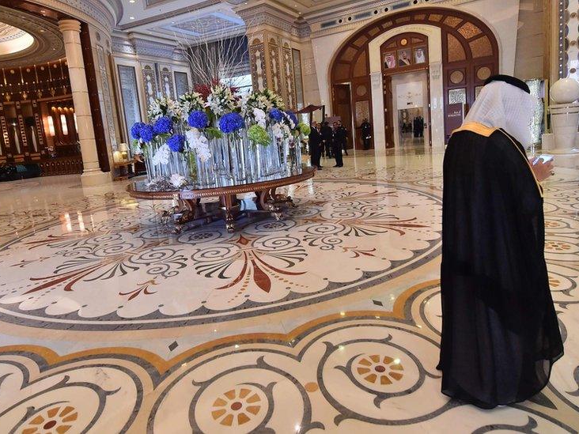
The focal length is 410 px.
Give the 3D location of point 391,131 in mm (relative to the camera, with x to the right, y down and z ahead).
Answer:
(3494, -2901, 13645)

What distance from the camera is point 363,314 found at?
6.77 ft

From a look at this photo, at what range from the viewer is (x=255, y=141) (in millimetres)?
3973

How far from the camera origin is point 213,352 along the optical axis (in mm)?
1846

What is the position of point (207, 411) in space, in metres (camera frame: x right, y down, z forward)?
(-0.29, 0.69, 1.46)

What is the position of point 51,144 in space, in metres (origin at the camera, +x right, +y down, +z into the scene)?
(-9.02, -2.77, 15.99)

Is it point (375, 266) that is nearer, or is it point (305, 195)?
point (375, 266)

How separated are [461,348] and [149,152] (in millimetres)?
3760

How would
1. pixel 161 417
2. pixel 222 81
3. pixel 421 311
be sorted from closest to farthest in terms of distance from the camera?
pixel 161 417
pixel 421 311
pixel 222 81

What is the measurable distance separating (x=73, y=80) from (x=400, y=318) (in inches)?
413

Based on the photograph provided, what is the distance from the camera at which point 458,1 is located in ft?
35.9

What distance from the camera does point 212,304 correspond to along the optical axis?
238 centimetres

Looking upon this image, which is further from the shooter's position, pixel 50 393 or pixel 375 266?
pixel 375 266

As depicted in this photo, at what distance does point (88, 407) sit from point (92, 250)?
8.42 ft

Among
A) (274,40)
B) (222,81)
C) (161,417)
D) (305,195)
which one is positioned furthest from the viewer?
(274,40)

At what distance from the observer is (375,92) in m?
13.1

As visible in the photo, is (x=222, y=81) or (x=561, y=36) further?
(x=561, y=36)

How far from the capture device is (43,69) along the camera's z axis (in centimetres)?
1543

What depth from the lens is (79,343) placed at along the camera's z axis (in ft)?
6.82

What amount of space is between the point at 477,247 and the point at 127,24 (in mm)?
14103

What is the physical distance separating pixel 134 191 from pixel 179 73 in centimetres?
1292

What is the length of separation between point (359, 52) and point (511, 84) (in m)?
12.9

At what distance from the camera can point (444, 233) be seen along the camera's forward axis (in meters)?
1.37
